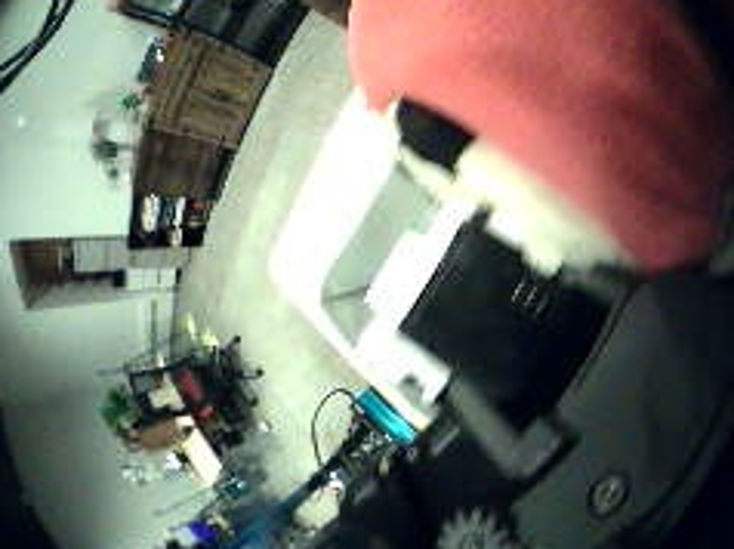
<question>Pixel (263, 208) is how far from the camera? Tell me briefly.</question>
<answer>Pixel (263, 208) is at a depth of 160 cm.</answer>
<question>Give me the direct distance from pixel (242, 78) to pixel (158, 137). Tell me briefly.</question>
<answer>The distance separating pixel (242, 78) and pixel (158, 137) is roughly 81 cm.</answer>
<question>For the log: distance between pixel (263, 208) and pixel (223, 337)? Tell me briefly.</question>
<answer>The distance of pixel (263, 208) from pixel (223, 337) is about 146 cm.</answer>
<question>what depth is pixel (158, 137) at
Use a full sentence.</question>
<answer>Relative to the camera, pixel (158, 137) sits at a depth of 112 cm.</answer>
<question>Estimate how far from the lens pixel (242, 78) is. Tell me briefly.</question>
<answer>The camera depth at pixel (242, 78) is 128 cm.</answer>
<question>What's the depth of pixel (291, 461) in this frame? Use a full sentence.</question>
<answer>In this image, the depth of pixel (291, 461) is roughly 185 cm.</answer>
<question>camera to pixel (223, 337) longer than camera to pixel (405, 427)?</question>
<answer>Yes</answer>
